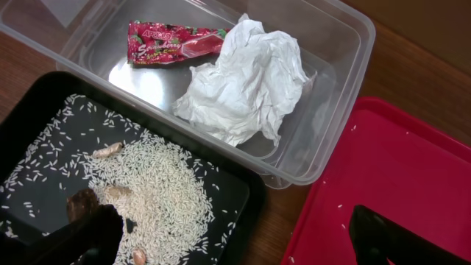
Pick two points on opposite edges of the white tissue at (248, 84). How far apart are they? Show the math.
Actual size: about 12.2 cm
Endpoints: (205, 64), (294, 106)
Size in the image = sqrt((294 - 205)^2 + (106 - 64)^2) = 98 px
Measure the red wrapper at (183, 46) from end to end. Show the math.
Actual size: about 11.4 cm
Endpoints: (128, 41), (220, 50)
Size in the image = sqrt((220 - 128)^2 + (50 - 41)^2) = 92 px
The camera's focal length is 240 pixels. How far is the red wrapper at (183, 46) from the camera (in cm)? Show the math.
Depth = focal length * actual size / size in the image = 240 * 11.4 / 92 = 29.7 cm
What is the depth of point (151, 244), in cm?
26.2
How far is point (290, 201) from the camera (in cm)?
29.6
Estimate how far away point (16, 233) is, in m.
0.248
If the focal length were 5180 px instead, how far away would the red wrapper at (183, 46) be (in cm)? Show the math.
Depth = focal length * actual size / size in the image = 5180 * 11.4 / 92 = 641.9 cm
